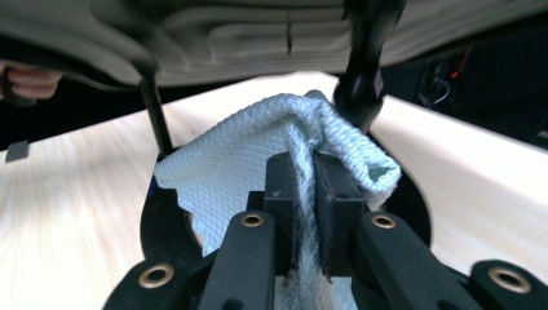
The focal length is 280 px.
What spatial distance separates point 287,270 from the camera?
0.078 metres

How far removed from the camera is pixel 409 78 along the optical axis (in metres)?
1.206

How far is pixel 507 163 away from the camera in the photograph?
32.8 centimetres

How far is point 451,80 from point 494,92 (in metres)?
0.226

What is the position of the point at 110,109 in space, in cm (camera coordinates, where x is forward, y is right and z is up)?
(46.3, -27.0, 7.6)

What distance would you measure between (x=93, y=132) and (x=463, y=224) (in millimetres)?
467

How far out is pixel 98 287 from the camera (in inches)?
8.34

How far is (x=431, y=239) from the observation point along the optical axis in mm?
223

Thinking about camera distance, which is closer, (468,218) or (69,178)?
(468,218)

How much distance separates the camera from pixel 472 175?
1.025ft

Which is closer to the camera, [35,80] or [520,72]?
[35,80]

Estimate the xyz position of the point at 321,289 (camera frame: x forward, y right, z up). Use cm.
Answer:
(8.3, 1.4, -4.0)

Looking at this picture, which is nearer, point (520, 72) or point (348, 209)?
point (348, 209)

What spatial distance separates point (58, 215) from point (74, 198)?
0.023 m

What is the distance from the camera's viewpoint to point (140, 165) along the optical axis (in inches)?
13.14

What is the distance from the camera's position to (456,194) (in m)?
0.288

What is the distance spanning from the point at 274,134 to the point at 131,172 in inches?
10.42

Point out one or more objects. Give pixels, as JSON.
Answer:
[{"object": "dark strut", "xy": [361, 71]}, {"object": "cloth", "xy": [238, 160]}]
